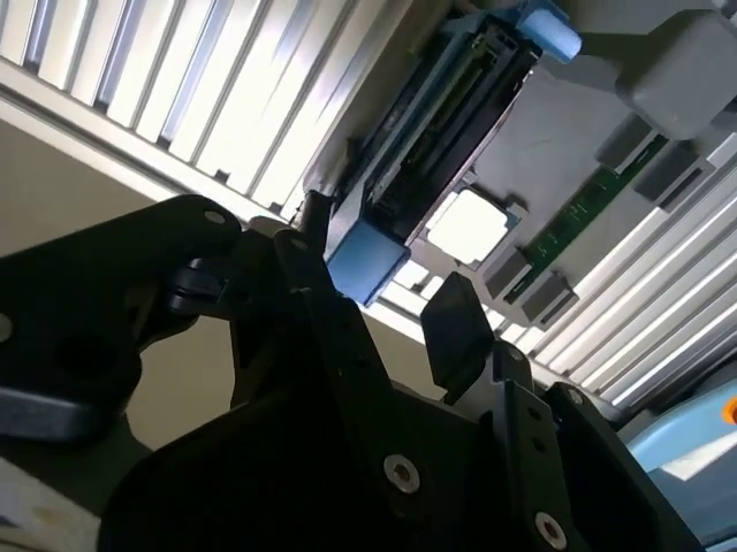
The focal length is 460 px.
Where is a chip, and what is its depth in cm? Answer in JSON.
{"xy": [470, 224], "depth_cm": 29.3}
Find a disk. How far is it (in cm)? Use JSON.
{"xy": [433, 128], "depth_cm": 13.5}
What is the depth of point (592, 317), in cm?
35.3
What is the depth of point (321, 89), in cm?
27.0
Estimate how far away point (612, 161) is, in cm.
27.1
